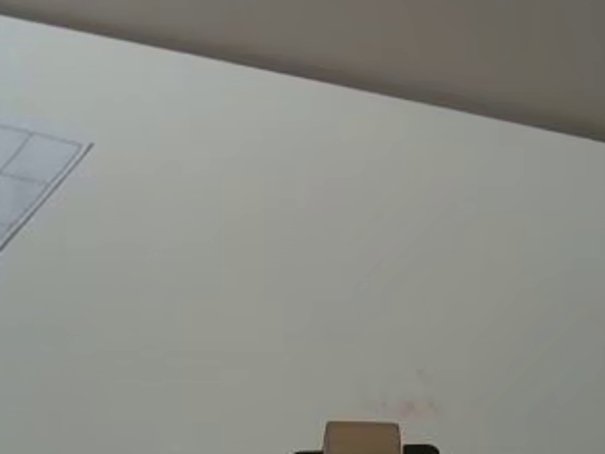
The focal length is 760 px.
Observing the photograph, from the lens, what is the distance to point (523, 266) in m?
0.312

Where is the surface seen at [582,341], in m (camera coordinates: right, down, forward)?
(0.108, 0.044, 0.286)

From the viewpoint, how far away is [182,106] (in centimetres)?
38.9

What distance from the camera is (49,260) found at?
31.6 centimetres

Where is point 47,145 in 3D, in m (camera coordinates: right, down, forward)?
(-0.120, -0.038, 0.368)

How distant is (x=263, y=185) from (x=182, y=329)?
0.280 ft

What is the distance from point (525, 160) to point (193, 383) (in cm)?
18.8

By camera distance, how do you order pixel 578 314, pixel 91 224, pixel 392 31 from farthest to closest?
pixel 392 31
pixel 91 224
pixel 578 314

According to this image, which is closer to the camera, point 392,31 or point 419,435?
point 419,435

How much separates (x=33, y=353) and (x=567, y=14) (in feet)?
0.884

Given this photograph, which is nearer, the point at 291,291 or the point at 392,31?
the point at 291,291

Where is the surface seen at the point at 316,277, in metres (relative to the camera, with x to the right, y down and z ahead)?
(0.006, 0.021, 0.309)

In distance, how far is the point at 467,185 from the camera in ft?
1.132

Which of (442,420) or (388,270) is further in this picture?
(388,270)

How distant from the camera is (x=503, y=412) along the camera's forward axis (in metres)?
0.264

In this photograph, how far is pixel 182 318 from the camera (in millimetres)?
297

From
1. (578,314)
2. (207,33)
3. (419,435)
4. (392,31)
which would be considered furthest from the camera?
(207,33)

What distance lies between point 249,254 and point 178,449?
0.303 ft

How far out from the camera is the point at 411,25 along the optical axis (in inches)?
14.89

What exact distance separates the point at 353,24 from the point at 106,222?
0.160 metres

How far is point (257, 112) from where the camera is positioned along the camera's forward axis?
38.6cm

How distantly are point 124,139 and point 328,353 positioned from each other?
0.157 m

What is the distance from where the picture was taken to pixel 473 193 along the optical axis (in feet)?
1.119
